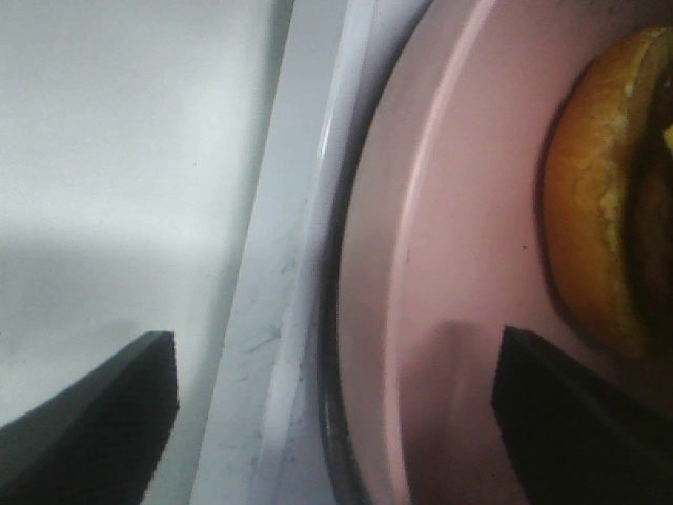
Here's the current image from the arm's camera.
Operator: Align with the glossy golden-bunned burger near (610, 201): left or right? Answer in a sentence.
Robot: Relative to the end effector, the glossy golden-bunned burger near (610, 201) falls on the right.
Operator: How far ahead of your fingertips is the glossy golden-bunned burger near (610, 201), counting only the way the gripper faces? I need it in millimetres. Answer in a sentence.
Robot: The approach depth from the fingertips to the glossy golden-bunned burger near (610, 201) is about 43 millimetres.
